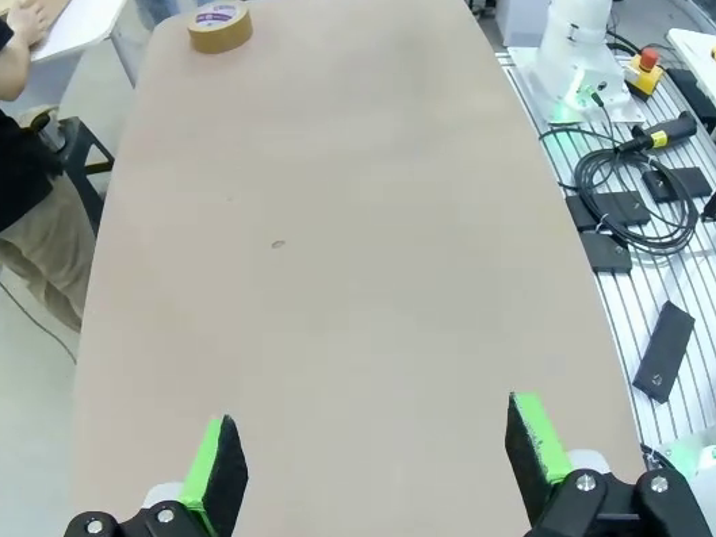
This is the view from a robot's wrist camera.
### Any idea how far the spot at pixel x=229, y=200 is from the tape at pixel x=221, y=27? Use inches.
About 13.7 in.

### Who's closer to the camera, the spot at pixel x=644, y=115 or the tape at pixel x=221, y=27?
The tape at pixel x=221, y=27.

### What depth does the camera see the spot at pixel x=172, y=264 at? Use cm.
About 55.4 cm.

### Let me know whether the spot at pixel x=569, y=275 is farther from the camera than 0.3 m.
Yep.

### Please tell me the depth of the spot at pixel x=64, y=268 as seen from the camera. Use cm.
About 88.5 cm.

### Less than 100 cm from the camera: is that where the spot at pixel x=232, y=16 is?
Yep.

